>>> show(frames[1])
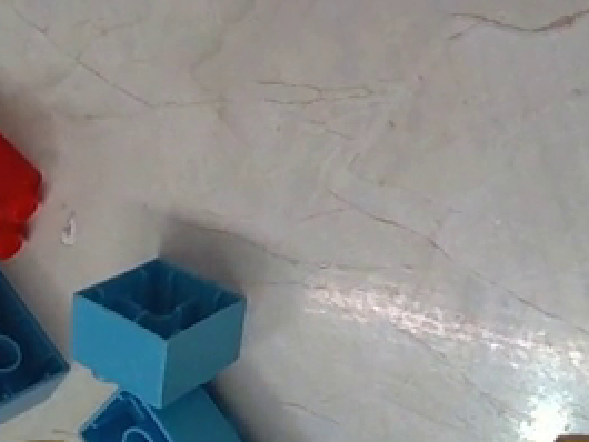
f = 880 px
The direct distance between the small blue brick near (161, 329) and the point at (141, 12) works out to 83 mm.
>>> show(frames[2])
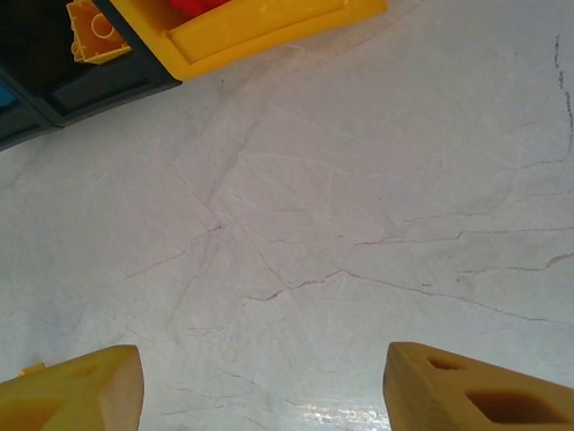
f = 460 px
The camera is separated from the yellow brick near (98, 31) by 241 mm.
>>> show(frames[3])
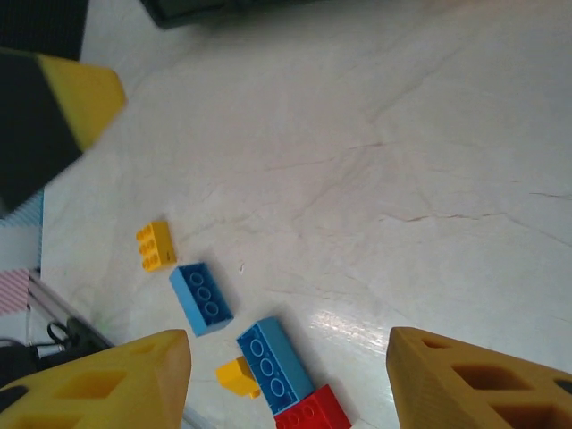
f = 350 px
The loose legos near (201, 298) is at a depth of 316 mm.
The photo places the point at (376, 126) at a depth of 230 mm.
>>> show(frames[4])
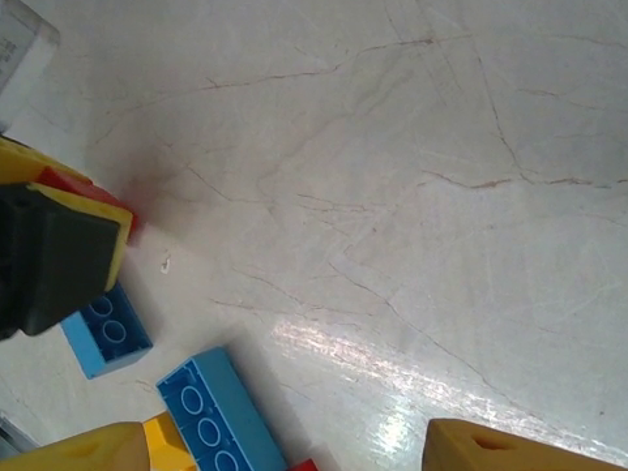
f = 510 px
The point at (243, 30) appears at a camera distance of 221 mm.
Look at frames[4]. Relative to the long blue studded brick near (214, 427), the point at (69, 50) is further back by 52 mm.
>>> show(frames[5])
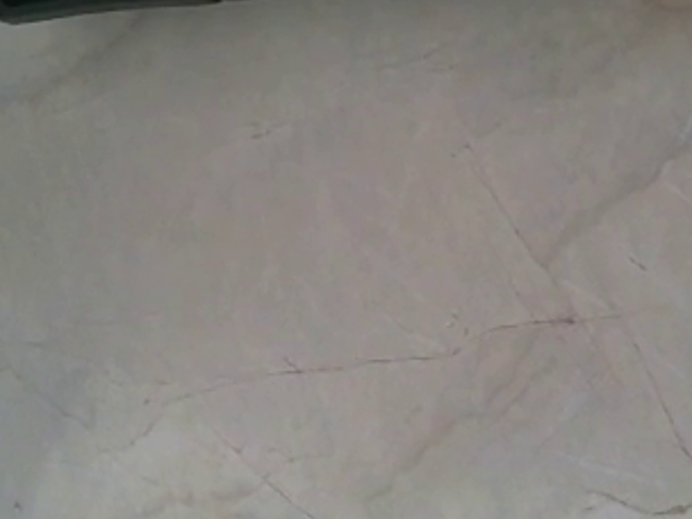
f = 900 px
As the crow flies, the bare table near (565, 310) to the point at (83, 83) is 227 mm.
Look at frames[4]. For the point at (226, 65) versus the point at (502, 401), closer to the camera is the point at (502, 401).
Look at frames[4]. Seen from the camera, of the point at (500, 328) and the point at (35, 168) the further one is the point at (35, 168).
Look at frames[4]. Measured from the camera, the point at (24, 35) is 163 mm away.
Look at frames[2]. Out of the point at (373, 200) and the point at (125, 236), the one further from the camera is the point at (125, 236).
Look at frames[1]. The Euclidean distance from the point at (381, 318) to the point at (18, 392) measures 120 mm.
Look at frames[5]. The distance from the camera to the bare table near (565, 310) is 235 mm.
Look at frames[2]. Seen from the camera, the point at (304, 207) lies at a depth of 247 mm.
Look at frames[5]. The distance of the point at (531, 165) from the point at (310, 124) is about 80 mm.
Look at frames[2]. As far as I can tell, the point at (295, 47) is 243 mm from the camera.
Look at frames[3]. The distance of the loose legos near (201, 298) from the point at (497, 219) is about 239 mm.
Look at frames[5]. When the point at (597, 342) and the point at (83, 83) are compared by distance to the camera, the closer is the point at (597, 342).
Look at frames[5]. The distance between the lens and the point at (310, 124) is 291 mm.
